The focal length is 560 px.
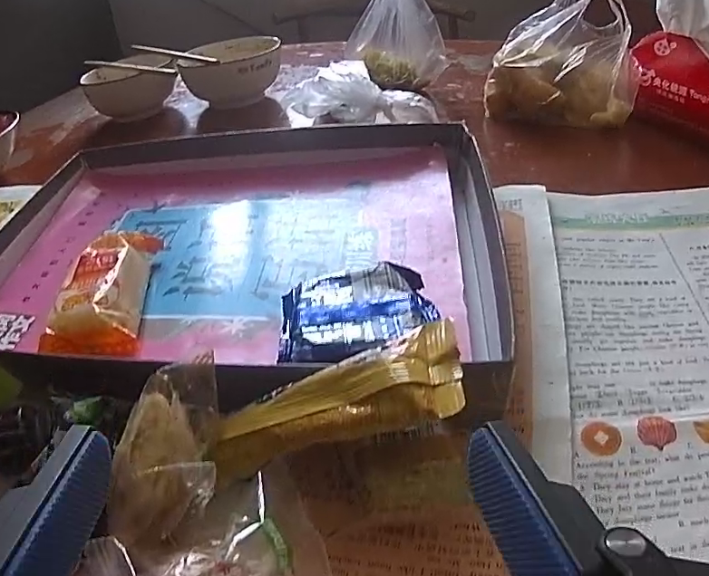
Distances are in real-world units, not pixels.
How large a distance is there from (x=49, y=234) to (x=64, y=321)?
14.6 centimetres

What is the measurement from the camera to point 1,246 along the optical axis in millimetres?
313

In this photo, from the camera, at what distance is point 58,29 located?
1.055 metres

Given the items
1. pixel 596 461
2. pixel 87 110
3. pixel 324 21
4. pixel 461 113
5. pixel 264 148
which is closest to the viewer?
pixel 596 461

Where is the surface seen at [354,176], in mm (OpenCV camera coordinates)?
(0, -77, 378)

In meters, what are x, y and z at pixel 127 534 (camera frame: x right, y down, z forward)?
(-0.079, 0.090, 0.174)

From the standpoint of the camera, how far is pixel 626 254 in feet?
1.022

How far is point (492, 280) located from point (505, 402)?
0.071 metres

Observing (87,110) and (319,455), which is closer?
(319,455)

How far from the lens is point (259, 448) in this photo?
0.633 feet

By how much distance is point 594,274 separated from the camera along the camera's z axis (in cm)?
29.8

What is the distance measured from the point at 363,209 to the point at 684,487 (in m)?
0.244

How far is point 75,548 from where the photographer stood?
85 mm

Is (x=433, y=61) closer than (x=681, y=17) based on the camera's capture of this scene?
No

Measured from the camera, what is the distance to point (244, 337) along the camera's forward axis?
26.4 cm

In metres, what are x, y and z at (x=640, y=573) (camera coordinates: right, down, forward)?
(0.045, 0.043, 0.069)

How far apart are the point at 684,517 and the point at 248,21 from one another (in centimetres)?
143.8

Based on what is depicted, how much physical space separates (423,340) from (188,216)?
0.747 ft

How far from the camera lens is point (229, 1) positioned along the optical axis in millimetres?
1282

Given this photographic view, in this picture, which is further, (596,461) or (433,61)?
(433,61)

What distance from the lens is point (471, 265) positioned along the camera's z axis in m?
0.287

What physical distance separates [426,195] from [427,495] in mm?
212

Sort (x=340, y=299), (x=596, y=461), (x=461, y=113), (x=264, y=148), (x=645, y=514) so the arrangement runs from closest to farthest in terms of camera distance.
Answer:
1. (x=645, y=514)
2. (x=596, y=461)
3. (x=340, y=299)
4. (x=264, y=148)
5. (x=461, y=113)
